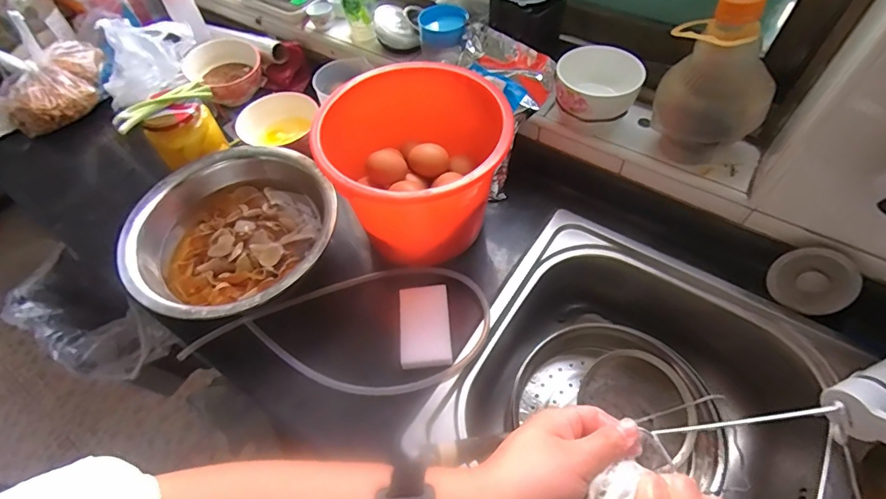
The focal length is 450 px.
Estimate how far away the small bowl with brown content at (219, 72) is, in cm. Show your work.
Endpoints: (182, 72), (262, 72)
Real size ≈ 14.6 cm
Apparent size = 262 - 182 = 80 px
Depth = focal length × real size / apparent size = 450 × 14.6 / 80 = 82.1 cm
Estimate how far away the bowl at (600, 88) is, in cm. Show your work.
Endpoints: (555, 78), (646, 78)
Real size ≈ 11.6 cm
Apparent size = 646 - 555 = 91 px
Depth = focal length × real size / apparent size = 450 × 11.6 / 91 = 57.4 cm
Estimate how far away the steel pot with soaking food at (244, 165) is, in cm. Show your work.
Endpoints: (119, 231), (334, 231)
Real size ≈ 28.9 cm
Apparent size = 334 - 119 = 215 px
Depth = focal length × real size / apparent size = 450 × 28.9 / 215 = 60.5 cm
